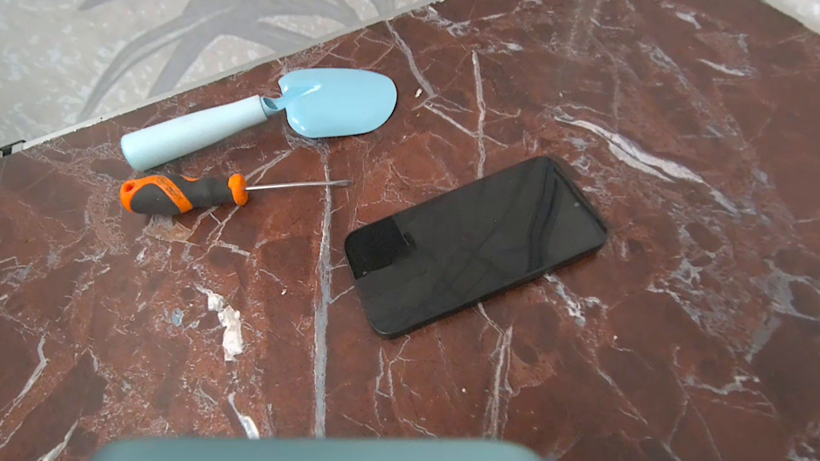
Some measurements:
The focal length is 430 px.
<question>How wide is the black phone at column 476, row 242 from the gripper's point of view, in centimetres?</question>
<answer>7.0 cm</answer>
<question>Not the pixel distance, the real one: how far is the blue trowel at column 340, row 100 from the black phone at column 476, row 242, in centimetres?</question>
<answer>14.8 cm</answer>
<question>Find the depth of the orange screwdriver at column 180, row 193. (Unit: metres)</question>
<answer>0.279 m</answer>
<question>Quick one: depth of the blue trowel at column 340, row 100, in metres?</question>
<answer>0.316 m</answer>
